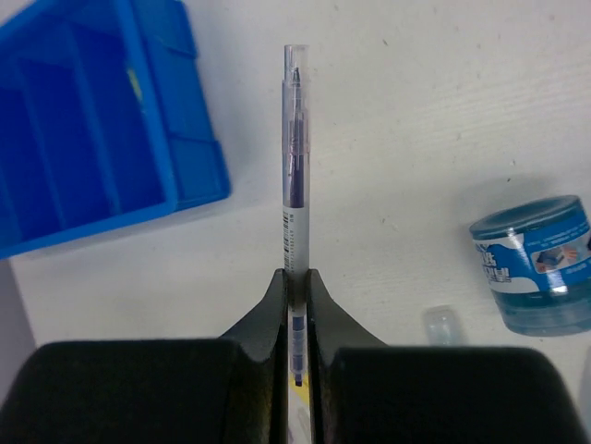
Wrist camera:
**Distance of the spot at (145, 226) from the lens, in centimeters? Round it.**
Maybe 40 centimeters.

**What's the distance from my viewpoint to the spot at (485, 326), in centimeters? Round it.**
28 centimeters.

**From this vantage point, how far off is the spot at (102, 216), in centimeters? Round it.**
That's 40 centimeters.

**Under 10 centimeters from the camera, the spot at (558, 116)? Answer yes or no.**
No.

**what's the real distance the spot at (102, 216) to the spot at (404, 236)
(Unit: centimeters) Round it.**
I get 32 centimeters.

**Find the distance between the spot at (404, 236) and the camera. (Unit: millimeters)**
293 millimeters from the camera.

